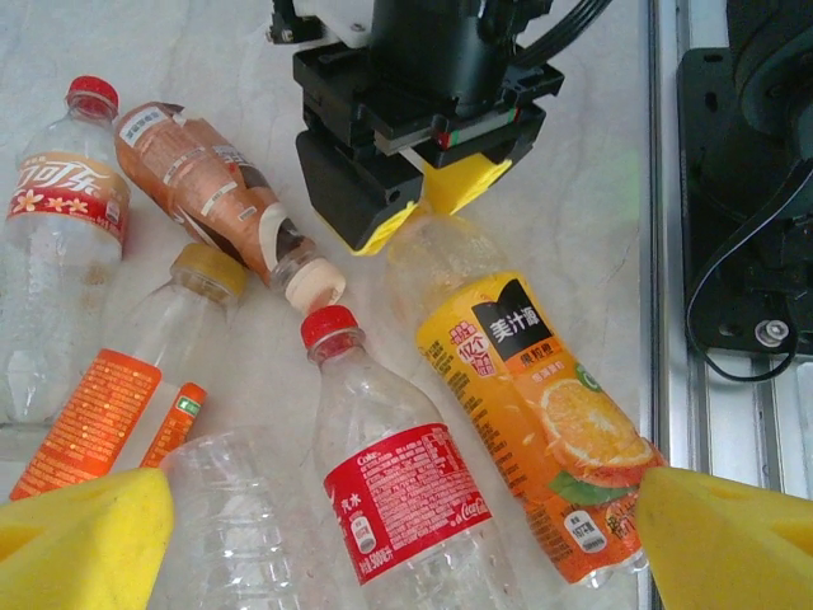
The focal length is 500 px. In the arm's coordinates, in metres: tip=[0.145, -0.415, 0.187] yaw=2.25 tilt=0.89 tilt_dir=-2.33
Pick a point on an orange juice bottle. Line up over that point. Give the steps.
Orange juice bottle: at (535, 407)
Where the gripper would land: (448, 514)
Offset right in the image ≈ 0.037 m
Offset up in the image ≈ 0.040 m
Image right, in the arm's axes = (cos(yaw), sin(yaw)) = (cos(2.25), sin(2.25)) = (-0.628, 0.778)
Image up, in the arm's axes = (-sin(yaw), cos(yaw)) = (-0.778, -0.628)
Move = offset right × image right + offset up × image up = 0.037 × (-0.628, 0.778) + 0.040 × (-0.778, -0.628) = (-0.054, 0.004) m
Goal = tip + move = (0.145, -0.415) + (-0.054, 0.004) = (0.091, -0.411) m
Length of the move = √((-0.054)² + 0.004²) = 0.054 m
Already lined up (within 0.02 m)? 0.054 ≥ 0.02, so no
